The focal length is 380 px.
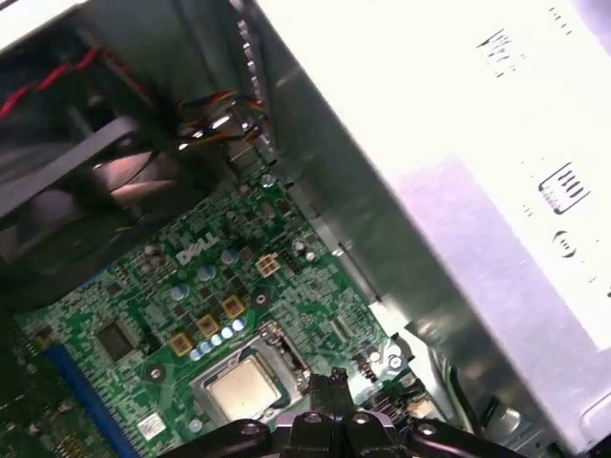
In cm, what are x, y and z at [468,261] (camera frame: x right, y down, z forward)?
(3.8, 0.7, 8.7)

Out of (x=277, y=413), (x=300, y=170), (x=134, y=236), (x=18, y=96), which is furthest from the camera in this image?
(x=277, y=413)

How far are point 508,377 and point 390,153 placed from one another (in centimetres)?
6.4

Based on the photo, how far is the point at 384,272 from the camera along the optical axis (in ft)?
0.544

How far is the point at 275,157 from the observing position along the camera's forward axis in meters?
0.236

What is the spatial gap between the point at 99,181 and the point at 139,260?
0.348 ft

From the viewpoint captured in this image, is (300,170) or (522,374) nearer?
(522,374)

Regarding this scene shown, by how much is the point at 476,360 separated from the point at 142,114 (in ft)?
0.403

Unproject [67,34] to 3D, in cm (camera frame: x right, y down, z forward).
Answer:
(-5.3, -4.4, 8.3)

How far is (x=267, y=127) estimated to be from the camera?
177mm

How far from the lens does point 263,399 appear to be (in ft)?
0.717

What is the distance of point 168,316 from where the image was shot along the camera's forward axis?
8.80 inches

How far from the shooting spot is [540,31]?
3.57 inches

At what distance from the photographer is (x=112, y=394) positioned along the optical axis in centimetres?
22.0

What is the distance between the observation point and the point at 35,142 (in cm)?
8.9

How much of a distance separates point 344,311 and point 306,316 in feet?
0.074

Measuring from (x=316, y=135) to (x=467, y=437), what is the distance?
96 mm

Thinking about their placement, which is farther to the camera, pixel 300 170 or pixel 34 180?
pixel 300 170

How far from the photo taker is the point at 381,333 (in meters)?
0.228

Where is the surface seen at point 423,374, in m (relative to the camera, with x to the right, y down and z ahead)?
(0.074, 0.089, 0.236)

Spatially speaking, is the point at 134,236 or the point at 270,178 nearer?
the point at 134,236

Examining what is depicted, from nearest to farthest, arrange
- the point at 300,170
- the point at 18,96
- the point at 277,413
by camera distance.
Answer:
1. the point at 18,96
2. the point at 300,170
3. the point at 277,413

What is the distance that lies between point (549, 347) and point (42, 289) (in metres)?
0.180
